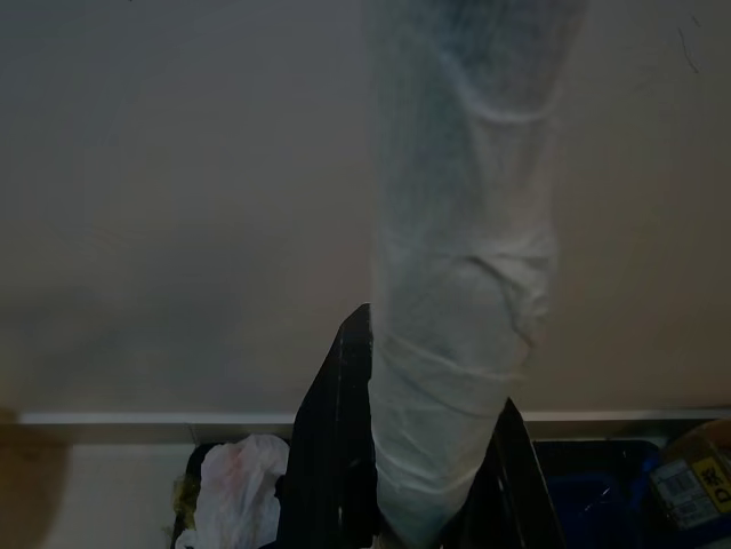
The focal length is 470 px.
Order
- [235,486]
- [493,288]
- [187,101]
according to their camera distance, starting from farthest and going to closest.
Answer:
1. [235,486]
2. [187,101]
3. [493,288]

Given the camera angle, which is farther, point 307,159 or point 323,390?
point 307,159

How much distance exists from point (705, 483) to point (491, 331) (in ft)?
2.876

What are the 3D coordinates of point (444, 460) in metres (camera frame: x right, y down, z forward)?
(0.010, 0.024, 0.060)

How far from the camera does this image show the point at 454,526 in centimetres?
6.6

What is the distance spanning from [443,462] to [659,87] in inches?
15.84

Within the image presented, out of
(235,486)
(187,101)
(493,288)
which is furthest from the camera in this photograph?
(235,486)

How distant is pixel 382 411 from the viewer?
0.061 metres

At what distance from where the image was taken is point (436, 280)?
57 mm

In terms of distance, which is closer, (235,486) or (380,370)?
(380,370)

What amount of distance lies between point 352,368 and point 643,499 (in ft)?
3.029

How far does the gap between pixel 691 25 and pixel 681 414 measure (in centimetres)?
74.3

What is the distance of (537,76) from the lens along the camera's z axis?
48mm

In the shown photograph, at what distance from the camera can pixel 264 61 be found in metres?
0.324

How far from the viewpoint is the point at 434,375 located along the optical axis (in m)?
0.058

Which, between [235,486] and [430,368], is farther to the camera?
[235,486]

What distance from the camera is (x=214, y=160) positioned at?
379 mm

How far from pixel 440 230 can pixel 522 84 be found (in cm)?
1.8

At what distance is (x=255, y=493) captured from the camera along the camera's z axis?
68.7cm

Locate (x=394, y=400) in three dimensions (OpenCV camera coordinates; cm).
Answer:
(0.3, 1.6, 5.9)

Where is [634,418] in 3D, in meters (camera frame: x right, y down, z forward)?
(0.470, 0.258, 0.823)

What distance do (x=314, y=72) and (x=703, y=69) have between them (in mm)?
291

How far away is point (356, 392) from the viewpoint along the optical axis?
0.072m
